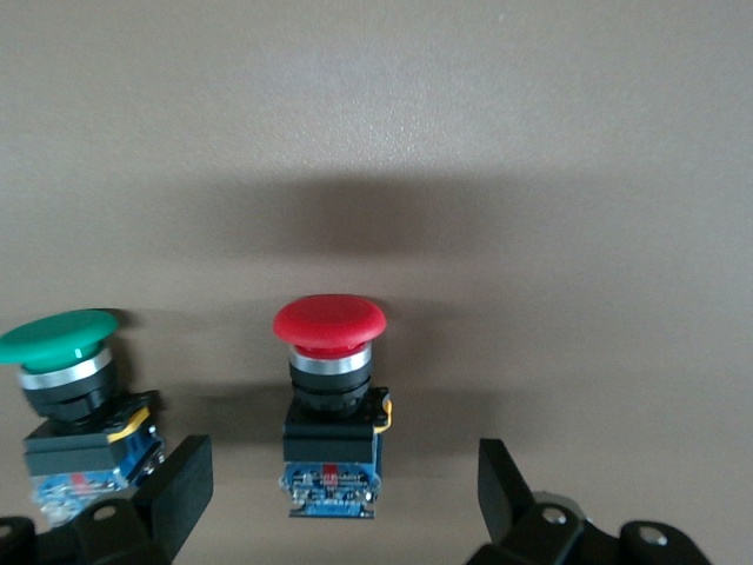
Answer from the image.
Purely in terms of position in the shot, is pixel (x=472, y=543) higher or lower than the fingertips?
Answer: Pixel (x=472, y=543) is lower in the shot.
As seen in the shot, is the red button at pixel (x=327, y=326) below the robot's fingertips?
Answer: No.
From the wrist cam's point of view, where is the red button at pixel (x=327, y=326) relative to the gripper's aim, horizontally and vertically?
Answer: That's 0.6 cm to the left and 4.7 cm up.
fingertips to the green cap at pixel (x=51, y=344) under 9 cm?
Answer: no
